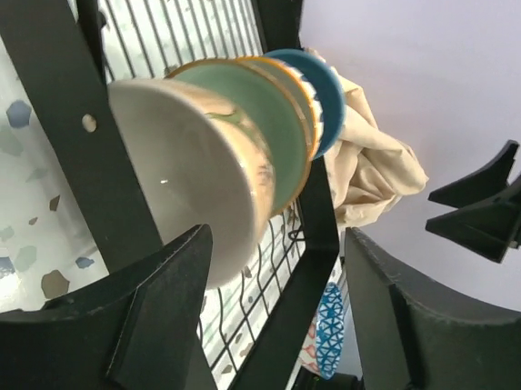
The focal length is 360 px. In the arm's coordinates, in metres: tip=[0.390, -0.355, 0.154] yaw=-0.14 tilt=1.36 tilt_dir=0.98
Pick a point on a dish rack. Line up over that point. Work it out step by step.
Dish rack: at (89, 22)
Going straight down, the gripper lands at: (131, 237)
Error right in the picture: about -0.051 m
Error up in the picture: about 0.089 m
Picture right, in the arm's axes = (cos(yaw), sin(yaw)) = (cos(-0.14), sin(-0.14)) = (0.990, -0.140)
Picture up, in the arm's axes = (-sin(yaw), cos(yaw)) = (0.140, 0.990)
Move = error right * picture right + error up * picture up = -0.051 * (0.990, -0.140) + 0.089 * (0.140, 0.990) = (-0.038, 0.095) m
Goal = tip + move = (0.390, -0.355) + (-0.038, 0.095) = (0.352, -0.260) m
Distance to move = sqrt((-0.038)^2 + 0.095^2) = 0.102 m
Lined up before the move (within 0.02 m)? 0.102 >= 0.02, so no
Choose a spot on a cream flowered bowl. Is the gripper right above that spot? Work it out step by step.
Cream flowered bowl: at (198, 154)
Going straight down, the gripper lands at: (131, 237)
Error right in the picture: about -0.013 m (measured parallel to the ground, though from here the point appears right of the landing spot)
Error up in the picture: about 0.036 m
Picture right, in the arm's axes = (cos(yaw), sin(yaw)) = (cos(-0.14), sin(-0.14)) = (0.990, -0.140)
Picture up, in the arm's axes = (-sin(yaw), cos(yaw)) = (0.140, 0.990)
Move = error right * picture right + error up * picture up = -0.013 * (0.990, -0.140) + 0.036 * (0.140, 0.990) = (-0.008, 0.037) m
Goal = tip + move = (0.390, -0.355) + (-0.008, 0.037) = (0.382, -0.318) m
Distance to move = sqrt((-0.008)^2 + 0.037^2) = 0.038 m
Lined up (within 0.02 m)? 0.038 >= 0.02, so no
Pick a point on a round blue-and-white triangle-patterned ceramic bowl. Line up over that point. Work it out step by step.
Round blue-and-white triangle-patterned ceramic bowl: at (314, 362)
Going straight down, the gripper lands at: (131, 237)
Error right in the picture: about 0.297 m
Error up in the picture: about -0.133 m
Picture right, in the arm's axes = (cos(yaw), sin(yaw)) = (cos(-0.14), sin(-0.14)) = (0.990, -0.140)
Picture up, in the arm's axes = (-sin(yaw), cos(yaw)) = (0.140, 0.990)
Move = error right * picture right + error up * picture up = 0.297 * (0.990, -0.140) + (-0.133) * (0.140, 0.990) = (0.275, -0.173) m
Goal = tip + move = (0.390, -0.355) + (0.275, -0.173) = (0.665, -0.528) m
Distance to move = sqrt(0.275^2 + (-0.173)^2) = 0.325 m
Lined up before the move (within 0.02 m)? 0.325 >= 0.02, so no
